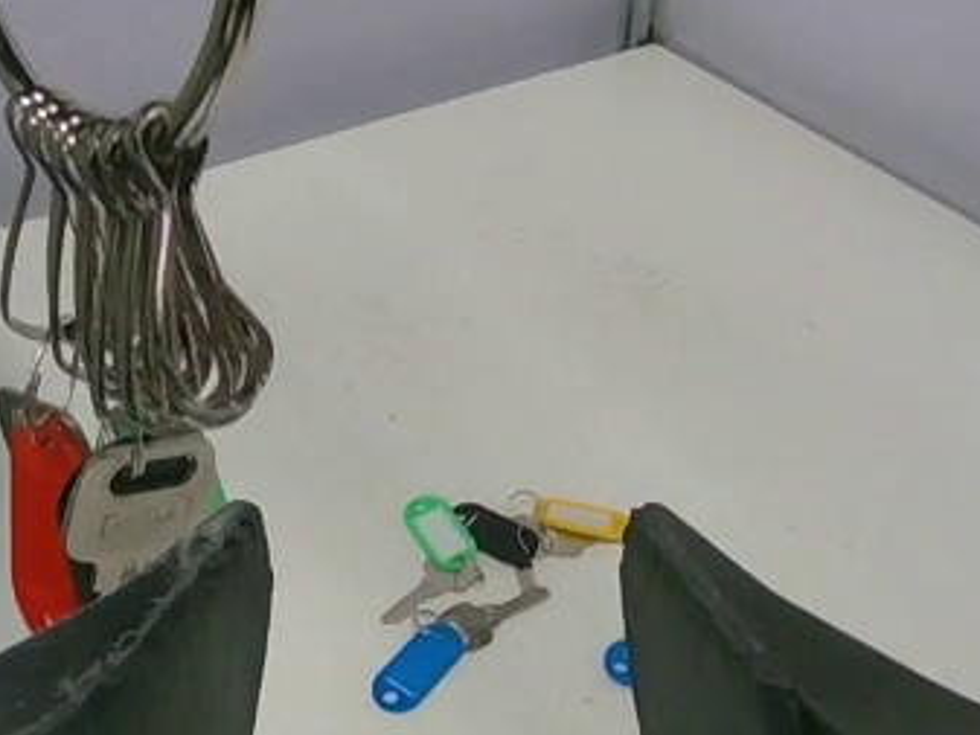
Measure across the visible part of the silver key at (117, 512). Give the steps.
True size ≈ 2.7 cm
Endpoints: (67, 552), (209, 441)
Size in pixels = √((209 − 67)² + (552 − 441)²) = 180 px
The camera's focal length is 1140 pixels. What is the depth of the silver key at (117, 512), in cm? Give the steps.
Depth = focal length × true size ÷ size in pixels = 1140 × 2.7 ÷ 180 = 17.1 cm
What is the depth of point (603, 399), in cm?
61.2
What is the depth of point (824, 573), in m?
0.52
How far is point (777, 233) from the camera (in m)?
0.74
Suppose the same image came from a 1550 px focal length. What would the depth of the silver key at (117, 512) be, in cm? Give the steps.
Depth = focal length × true size ÷ size in pixels = 1550 × 2.7 ÷ 180 = 23.2 cm
